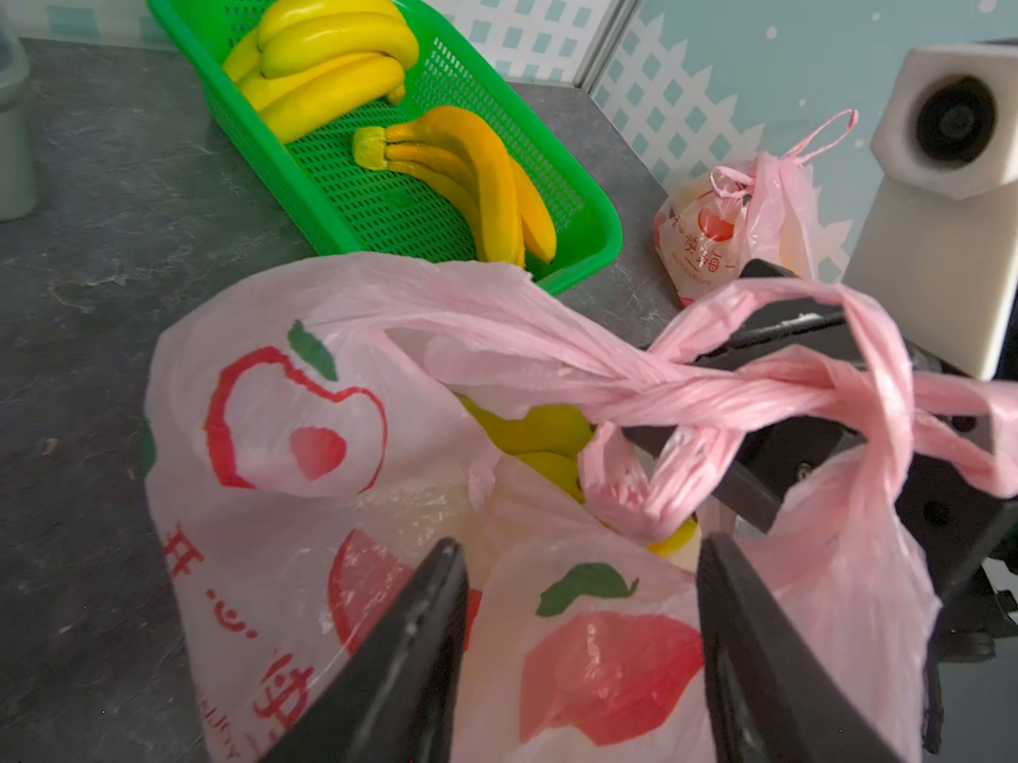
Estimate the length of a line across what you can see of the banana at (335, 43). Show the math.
Physical size ~ 13.4 cm
Opposite edges: (263, 49), (415, 38)
Apparent size = sqrt((415 - 263)**2 + (49 - 38)**2) = 152 px
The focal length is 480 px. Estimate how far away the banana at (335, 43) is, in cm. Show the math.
Depth = focal length * physical size / apparent size = 480 * 13.4 / 152 = 42.3 cm
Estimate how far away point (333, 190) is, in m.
0.44
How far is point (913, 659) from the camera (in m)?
0.10
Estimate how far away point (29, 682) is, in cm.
21.1
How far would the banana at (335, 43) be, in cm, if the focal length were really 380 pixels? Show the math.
Depth = focal length * physical size / apparent size = 380 * 13.4 / 152 = 33.5 cm
